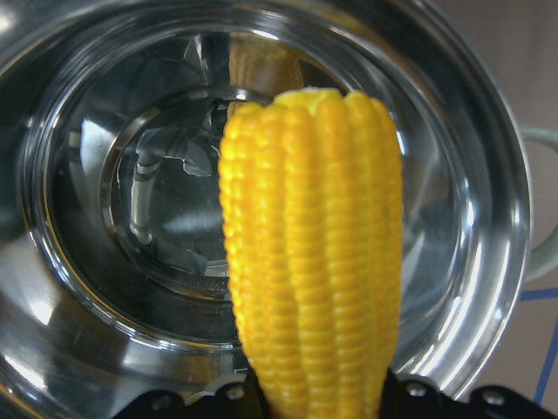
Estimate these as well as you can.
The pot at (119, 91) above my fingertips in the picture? yes
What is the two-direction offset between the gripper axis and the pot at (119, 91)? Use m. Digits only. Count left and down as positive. +0.087, -0.109
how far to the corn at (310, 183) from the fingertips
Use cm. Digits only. 9.5
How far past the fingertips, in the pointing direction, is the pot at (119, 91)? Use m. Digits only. 0.035
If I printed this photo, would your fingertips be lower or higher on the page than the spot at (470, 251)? lower
